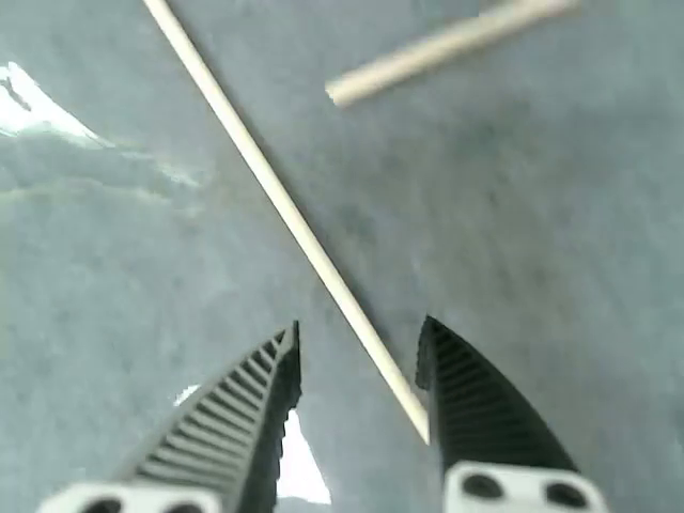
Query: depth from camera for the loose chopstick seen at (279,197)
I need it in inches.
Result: About 6.1 in.
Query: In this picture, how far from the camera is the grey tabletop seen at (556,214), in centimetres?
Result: Its depth is about 15.4 cm.
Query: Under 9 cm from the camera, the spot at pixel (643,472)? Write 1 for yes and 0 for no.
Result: 0
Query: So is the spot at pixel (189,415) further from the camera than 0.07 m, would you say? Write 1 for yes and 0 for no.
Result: 1
